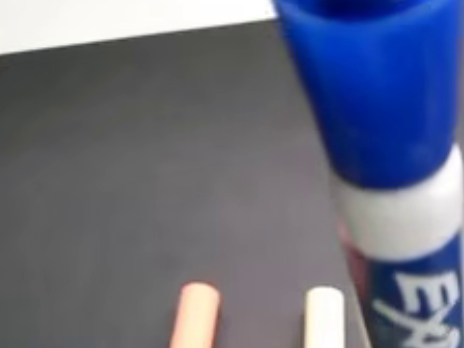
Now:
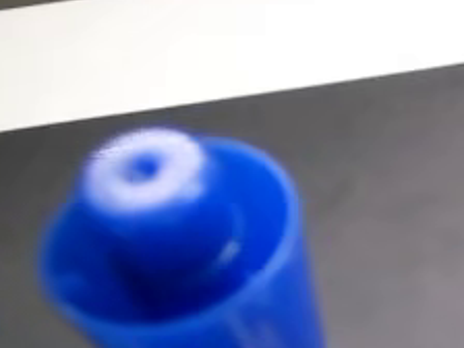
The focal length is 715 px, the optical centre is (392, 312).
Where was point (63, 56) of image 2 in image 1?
out of view
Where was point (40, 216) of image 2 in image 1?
[128, 117]
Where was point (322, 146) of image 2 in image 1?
hidden
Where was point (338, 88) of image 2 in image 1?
hidden
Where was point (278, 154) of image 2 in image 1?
hidden
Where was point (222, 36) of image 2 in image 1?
out of view
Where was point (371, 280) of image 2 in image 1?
hidden
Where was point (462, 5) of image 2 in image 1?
out of view
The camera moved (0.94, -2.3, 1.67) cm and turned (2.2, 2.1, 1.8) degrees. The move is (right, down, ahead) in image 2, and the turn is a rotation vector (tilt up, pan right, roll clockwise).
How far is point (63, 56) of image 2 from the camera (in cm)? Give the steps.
Match in image 1: out of view, so can't triangulate
Estimated depth ≈ 26.6 cm
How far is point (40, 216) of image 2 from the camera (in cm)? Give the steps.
Match in image 1: (128, 117)
Lens distortion: small
With the camera's turn undone = (128, 117) rotated by (-2.2, -2.1, -1.8) degrees = (95, 152)
Disparity in y = 152 − 216 = -64 px
Pixels from centre = 152 − 312 = -160 px
Depth = (focal length × move down − pixels from centre × move ahead) / disparity = (715 × (-2.3) − (-160) × 1.67) / (-64) = (-1644.5 − (-267.2)) / (-64) = -1377.3 / (-64) = 21.5 cm
